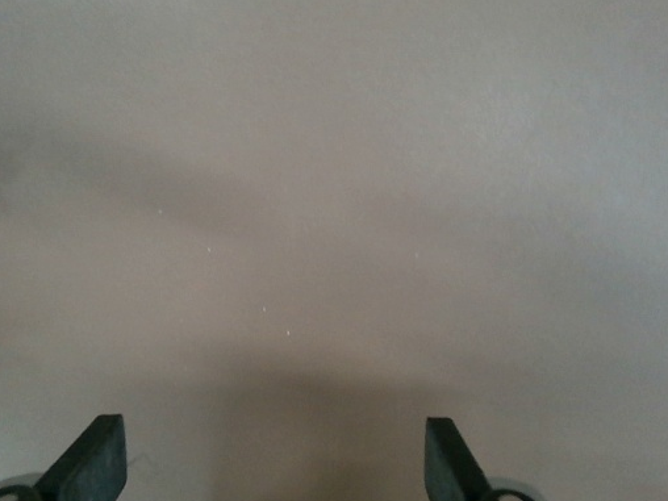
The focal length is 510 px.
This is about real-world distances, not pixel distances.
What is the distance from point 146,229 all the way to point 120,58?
0.371 feet

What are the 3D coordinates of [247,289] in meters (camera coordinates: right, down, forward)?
(-0.063, 0.029, 0.369)

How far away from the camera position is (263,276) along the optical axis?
366 millimetres

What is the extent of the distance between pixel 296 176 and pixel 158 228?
0.104 metres

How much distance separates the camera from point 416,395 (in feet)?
1.324

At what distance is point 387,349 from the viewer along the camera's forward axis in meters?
0.389

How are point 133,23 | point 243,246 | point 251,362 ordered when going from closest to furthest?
point 133,23 → point 243,246 → point 251,362

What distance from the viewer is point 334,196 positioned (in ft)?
1.148

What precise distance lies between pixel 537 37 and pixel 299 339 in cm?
25.9

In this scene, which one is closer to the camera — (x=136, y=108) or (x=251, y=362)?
(x=136, y=108)

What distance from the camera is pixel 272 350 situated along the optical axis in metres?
0.385

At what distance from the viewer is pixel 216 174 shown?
341mm

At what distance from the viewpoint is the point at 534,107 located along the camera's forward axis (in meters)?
0.337

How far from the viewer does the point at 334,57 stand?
0.321 m

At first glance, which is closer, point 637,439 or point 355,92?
point 355,92

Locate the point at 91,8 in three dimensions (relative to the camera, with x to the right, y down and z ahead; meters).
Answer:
(-0.150, -0.150, 0.305)

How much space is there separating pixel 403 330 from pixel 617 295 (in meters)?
0.158

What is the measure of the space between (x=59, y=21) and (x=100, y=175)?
9.8 cm

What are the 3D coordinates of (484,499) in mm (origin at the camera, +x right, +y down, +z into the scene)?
(32, 53, 110)

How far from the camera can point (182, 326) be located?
0.376 metres

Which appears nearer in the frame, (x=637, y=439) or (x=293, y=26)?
(x=293, y=26)

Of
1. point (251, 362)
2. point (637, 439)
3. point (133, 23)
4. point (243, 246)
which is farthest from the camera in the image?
point (637, 439)

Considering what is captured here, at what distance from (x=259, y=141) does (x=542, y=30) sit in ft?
0.624
